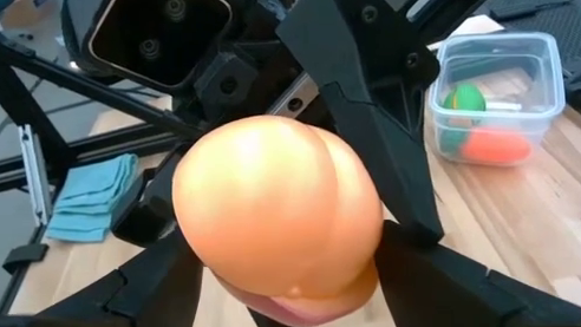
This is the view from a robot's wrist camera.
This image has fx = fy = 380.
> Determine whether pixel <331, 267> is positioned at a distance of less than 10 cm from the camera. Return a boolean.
true
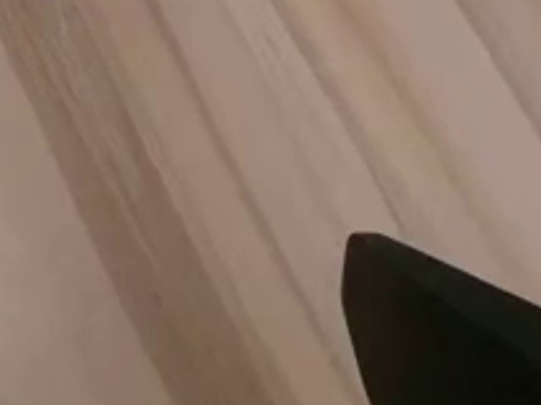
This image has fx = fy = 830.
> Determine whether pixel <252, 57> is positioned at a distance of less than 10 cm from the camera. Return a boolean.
false
